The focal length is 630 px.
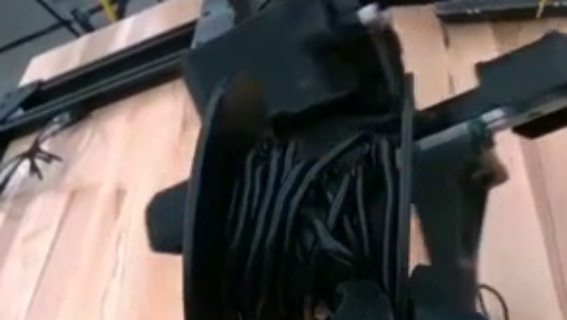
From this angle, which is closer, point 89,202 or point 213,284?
point 213,284

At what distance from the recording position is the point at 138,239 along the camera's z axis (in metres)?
0.563

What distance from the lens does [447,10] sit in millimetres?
545

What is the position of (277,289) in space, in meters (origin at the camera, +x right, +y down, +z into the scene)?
(-0.001, 0.025, 0.121)

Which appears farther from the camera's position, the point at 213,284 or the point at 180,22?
the point at 180,22

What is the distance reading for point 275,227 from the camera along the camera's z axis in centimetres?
12.1

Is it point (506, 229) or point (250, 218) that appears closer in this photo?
point (250, 218)

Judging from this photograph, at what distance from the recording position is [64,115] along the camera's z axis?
0.753 m

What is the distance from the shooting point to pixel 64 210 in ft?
2.126

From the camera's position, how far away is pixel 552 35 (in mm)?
201

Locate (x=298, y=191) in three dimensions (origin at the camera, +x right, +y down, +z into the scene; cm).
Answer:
(0.3, 0.6, 12.3)

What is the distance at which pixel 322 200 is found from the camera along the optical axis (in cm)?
12.4

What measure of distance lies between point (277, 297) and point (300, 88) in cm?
8.7

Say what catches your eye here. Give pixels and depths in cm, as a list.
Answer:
- small coil (312, 225): 12.1 cm

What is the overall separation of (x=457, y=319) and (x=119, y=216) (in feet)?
1.784

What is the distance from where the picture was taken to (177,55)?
722mm
